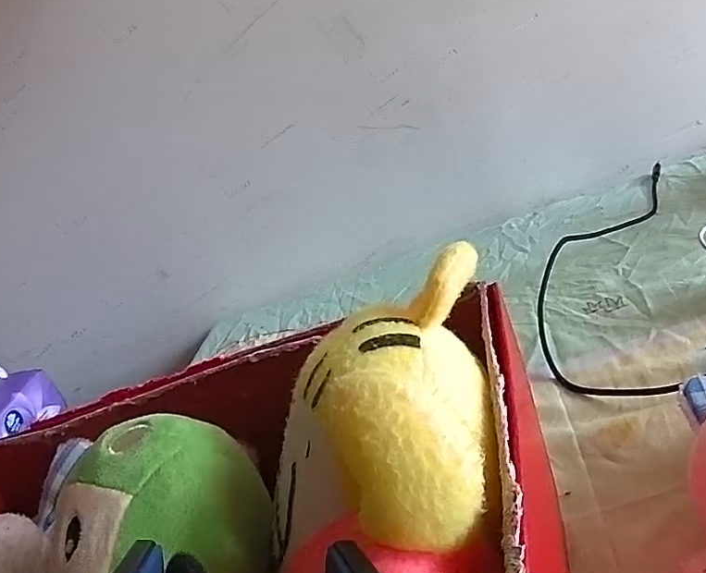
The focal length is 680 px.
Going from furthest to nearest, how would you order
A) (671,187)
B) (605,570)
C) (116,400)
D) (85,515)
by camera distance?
(671,187) → (116,400) → (605,570) → (85,515)

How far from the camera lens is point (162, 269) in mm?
729

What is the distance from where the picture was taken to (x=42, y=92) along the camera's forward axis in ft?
2.145

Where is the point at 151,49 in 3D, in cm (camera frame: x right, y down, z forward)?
(-18.8, -23.7, 63.1)

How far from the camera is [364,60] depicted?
624 millimetres

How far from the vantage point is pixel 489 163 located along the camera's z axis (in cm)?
65.3

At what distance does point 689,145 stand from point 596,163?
103mm

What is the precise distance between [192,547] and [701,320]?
344 mm

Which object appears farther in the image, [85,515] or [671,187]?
[671,187]

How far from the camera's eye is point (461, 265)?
7.93 inches

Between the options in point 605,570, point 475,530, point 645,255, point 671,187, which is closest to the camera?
point 475,530

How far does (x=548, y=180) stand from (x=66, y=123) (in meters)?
0.488

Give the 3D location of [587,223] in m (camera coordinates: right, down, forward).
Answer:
(0.207, -0.060, 0.588)

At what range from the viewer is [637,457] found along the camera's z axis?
0.317 m

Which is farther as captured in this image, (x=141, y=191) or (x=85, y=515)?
(x=141, y=191)

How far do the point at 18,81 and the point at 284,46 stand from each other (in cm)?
28.4

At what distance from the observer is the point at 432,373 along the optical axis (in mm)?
178

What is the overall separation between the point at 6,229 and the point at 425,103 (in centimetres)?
48.1

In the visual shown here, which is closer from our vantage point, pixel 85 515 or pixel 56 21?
pixel 85 515

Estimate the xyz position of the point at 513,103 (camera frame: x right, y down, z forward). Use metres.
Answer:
(0.153, -0.175, 0.627)

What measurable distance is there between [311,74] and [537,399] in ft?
1.258

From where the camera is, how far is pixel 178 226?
2.321 feet

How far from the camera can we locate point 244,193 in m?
0.687
